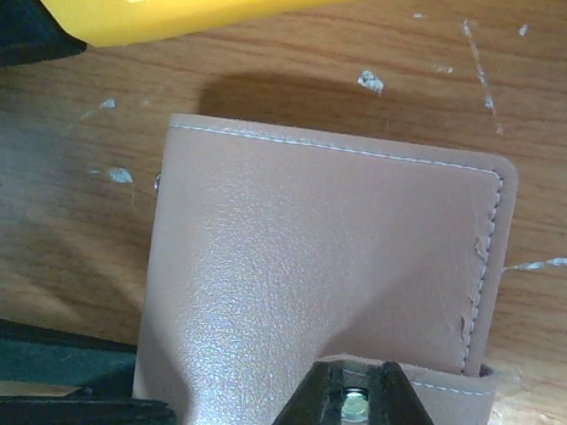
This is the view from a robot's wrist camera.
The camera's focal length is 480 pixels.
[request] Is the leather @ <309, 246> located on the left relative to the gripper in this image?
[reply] yep
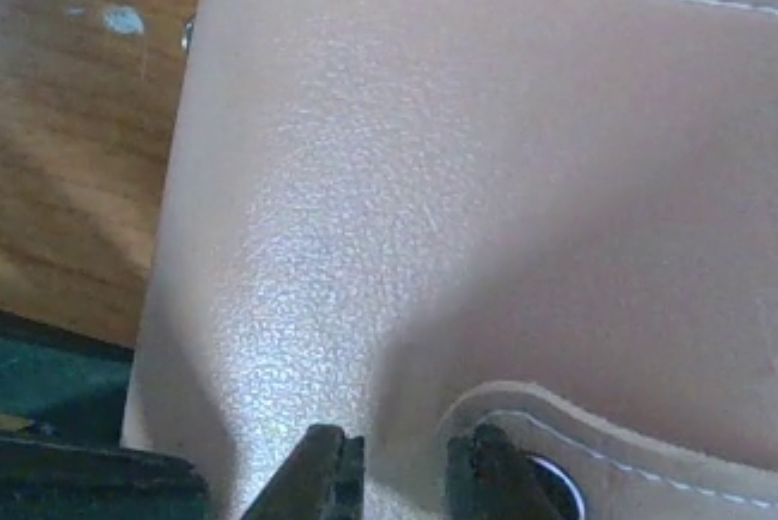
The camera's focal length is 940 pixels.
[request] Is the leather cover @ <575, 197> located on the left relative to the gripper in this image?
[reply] nope
